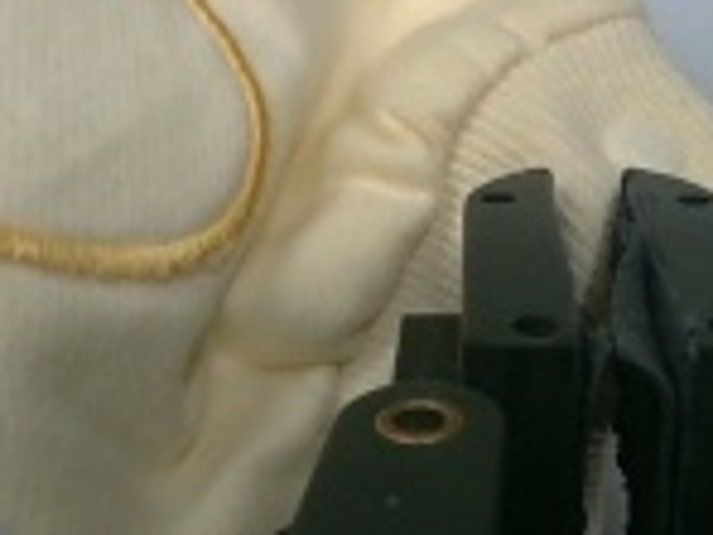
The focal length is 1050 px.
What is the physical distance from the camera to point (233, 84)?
0.11 m

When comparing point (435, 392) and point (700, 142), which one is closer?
point (435, 392)

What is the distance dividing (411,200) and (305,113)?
0.050ft

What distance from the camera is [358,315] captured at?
0.10 m

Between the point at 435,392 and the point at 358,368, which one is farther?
the point at 358,368

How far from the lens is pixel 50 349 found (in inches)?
3.72

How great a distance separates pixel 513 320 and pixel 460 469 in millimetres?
17

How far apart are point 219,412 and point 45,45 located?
3.8cm

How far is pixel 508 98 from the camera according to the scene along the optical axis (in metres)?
0.11

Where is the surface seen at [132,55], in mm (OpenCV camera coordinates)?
(-21, -20, 104)

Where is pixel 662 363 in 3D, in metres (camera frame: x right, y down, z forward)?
(0.025, 0.008, 0.082)

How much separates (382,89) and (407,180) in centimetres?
1.1

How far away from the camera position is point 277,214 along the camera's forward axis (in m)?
0.11

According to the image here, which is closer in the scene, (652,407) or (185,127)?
(652,407)

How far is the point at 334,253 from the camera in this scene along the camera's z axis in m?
0.10

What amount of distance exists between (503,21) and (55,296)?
0.05 m

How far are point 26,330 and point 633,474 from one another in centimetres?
5.3

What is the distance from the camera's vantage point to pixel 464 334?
0.263 feet

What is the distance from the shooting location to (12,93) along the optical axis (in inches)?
3.84

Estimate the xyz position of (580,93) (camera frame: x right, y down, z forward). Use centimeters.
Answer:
(2.4, -1.8, 10.8)

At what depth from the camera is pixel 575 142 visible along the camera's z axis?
10.6 cm
